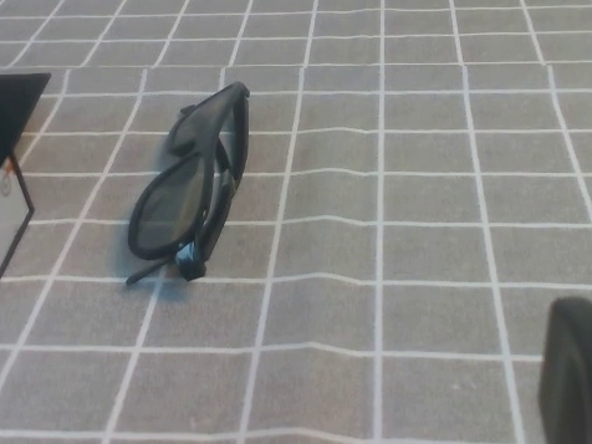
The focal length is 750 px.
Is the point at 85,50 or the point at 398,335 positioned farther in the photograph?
the point at 85,50

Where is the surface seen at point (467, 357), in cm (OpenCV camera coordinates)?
(7.0, 5.5, 30.7)

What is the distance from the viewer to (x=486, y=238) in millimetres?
363

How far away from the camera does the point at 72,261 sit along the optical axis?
369 millimetres

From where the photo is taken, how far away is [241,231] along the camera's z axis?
0.38m

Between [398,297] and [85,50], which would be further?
[85,50]

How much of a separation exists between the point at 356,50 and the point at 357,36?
0.02 m

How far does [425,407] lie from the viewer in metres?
0.29

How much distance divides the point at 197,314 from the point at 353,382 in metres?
0.08

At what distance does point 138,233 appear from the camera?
0.38 meters

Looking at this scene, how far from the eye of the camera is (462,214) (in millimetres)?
378

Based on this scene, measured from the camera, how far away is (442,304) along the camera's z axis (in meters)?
0.33

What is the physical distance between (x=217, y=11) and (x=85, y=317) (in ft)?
1.07

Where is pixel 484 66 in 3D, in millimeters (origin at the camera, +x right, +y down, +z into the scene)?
(124, -103, 494)

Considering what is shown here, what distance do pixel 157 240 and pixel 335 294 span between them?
0.307 ft

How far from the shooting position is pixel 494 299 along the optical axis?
33.1 cm

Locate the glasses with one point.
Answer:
(190, 194)

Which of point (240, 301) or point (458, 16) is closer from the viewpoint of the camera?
point (240, 301)
